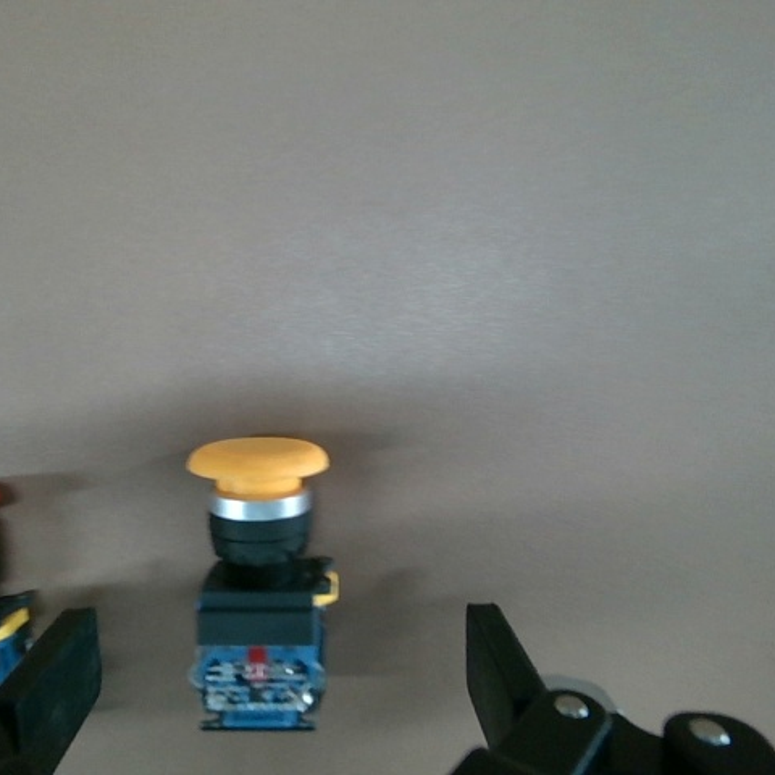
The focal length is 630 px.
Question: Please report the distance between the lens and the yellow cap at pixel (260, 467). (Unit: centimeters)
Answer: Around 17 centimeters.

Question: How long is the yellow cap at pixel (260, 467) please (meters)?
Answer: Around 0.04 meters.

